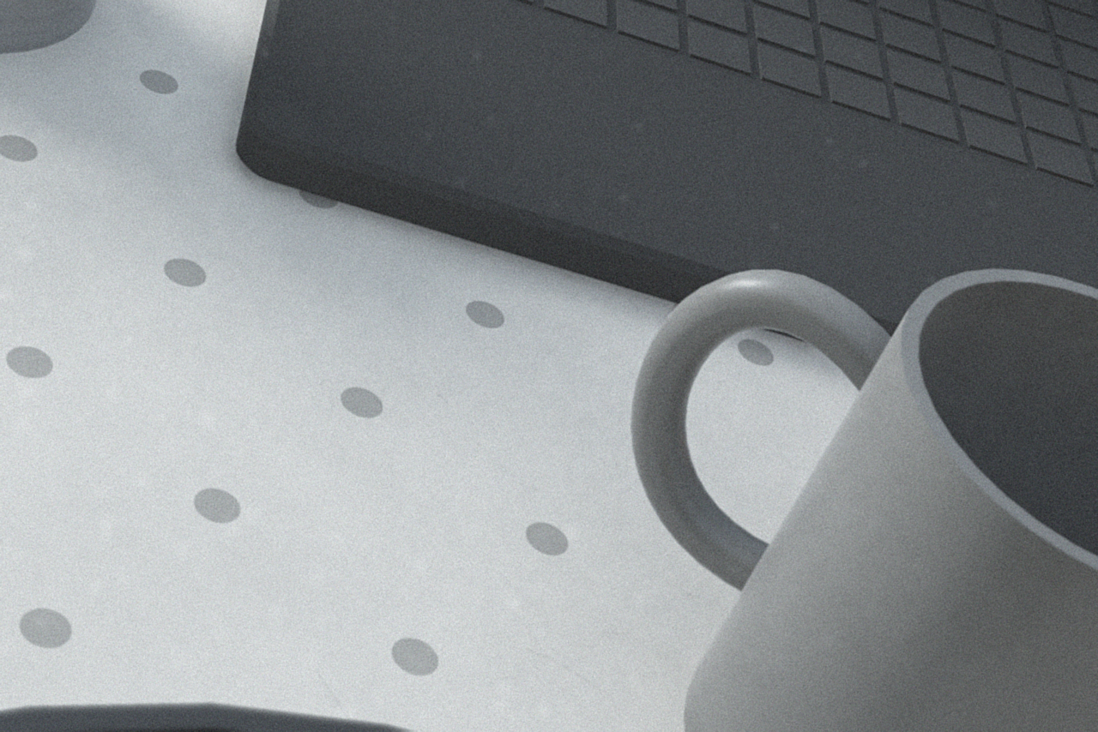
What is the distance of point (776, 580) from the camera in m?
0.377

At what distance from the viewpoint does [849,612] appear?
0.356m

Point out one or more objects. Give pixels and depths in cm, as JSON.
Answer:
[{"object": "mug", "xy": [901, 513], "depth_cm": 34.5}]

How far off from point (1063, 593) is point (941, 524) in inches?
0.81

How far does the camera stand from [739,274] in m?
0.384

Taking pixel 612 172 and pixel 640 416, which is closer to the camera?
pixel 640 416

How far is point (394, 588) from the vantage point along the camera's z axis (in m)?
0.402

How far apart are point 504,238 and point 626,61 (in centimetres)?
8.0

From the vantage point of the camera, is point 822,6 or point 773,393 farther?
point 822,6

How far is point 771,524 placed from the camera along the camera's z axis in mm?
453

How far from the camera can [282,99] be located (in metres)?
0.482

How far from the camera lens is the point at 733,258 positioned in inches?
19.58

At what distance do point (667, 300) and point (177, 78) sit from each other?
117mm

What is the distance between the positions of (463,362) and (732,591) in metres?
0.072

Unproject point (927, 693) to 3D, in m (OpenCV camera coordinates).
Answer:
(0.058, 0.050, 0.350)

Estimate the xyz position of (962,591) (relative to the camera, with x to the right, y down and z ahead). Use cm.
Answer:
(6.2, 3.4, 33.9)

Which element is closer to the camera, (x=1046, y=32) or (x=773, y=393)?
(x=773, y=393)

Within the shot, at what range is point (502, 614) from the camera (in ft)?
1.335
